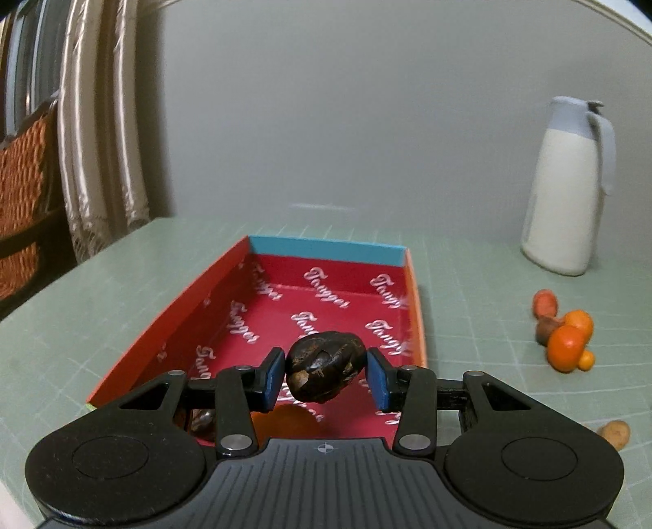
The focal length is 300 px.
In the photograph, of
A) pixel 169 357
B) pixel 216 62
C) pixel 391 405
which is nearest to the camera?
pixel 391 405

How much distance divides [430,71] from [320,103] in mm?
197

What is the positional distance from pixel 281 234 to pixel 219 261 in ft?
0.73

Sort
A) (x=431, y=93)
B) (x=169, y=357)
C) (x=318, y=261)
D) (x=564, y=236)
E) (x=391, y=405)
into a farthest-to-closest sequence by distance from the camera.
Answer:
(x=431, y=93) → (x=564, y=236) → (x=318, y=261) → (x=169, y=357) → (x=391, y=405)

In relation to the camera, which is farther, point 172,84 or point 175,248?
point 172,84

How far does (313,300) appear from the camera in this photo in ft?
0.99

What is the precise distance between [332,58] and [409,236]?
13.12 inches

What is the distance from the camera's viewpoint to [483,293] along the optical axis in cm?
32.0

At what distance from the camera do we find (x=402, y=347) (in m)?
0.24

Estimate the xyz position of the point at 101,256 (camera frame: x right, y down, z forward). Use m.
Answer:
(-0.370, -0.040, 0.406)

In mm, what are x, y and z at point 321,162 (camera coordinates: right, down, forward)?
(-7, -210, 511)

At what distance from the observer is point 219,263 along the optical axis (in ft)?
0.84

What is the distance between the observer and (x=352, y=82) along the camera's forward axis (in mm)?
432

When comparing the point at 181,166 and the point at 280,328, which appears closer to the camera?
the point at 280,328

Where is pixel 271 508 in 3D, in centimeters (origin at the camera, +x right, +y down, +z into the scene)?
(-0.9, 3.9, 4.1)

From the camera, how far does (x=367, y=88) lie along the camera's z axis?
431mm

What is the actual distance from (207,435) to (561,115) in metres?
0.53

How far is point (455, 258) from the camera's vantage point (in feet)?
1.31

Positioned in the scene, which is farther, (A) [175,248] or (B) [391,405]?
(A) [175,248]

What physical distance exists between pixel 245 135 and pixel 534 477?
0.60 m

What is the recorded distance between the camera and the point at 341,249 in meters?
0.30

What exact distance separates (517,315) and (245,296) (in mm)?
289

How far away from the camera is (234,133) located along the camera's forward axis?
1.711 ft
